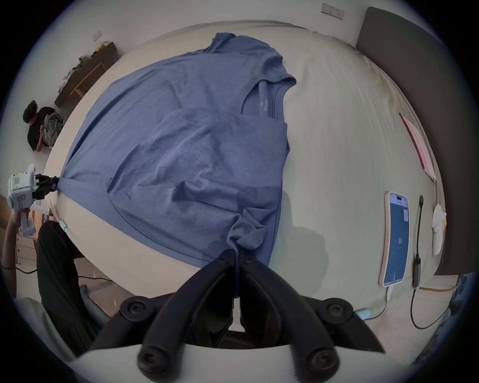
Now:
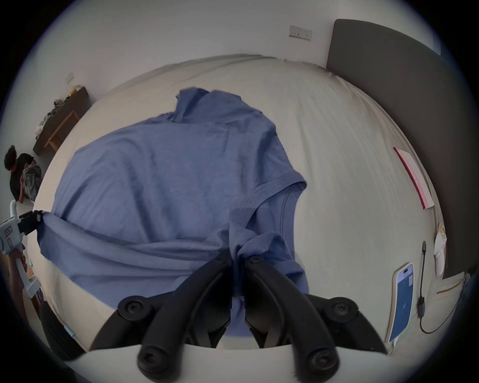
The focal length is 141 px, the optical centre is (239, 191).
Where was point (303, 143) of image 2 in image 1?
[305, 74]
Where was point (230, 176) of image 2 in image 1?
[244, 76]
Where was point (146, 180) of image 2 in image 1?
[183, 79]
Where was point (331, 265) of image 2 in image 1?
[314, 137]
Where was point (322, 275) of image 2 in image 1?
[305, 139]
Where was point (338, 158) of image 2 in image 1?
[332, 88]
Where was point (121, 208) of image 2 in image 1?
[159, 94]
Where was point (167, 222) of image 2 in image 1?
[194, 95]
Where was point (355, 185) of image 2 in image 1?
[344, 105]
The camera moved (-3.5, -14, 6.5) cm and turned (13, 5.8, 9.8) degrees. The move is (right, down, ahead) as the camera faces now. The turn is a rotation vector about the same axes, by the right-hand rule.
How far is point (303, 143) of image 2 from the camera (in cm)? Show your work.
Match in image 1: (305, 74)
Lens distortion: too large to triangulate
Estimated depth ≈ 22.6 cm
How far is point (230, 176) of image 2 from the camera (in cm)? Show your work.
Match in image 1: (244, 76)
Lens distortion: too large to triangulate
Estimated depth ≈ 18.5 cm
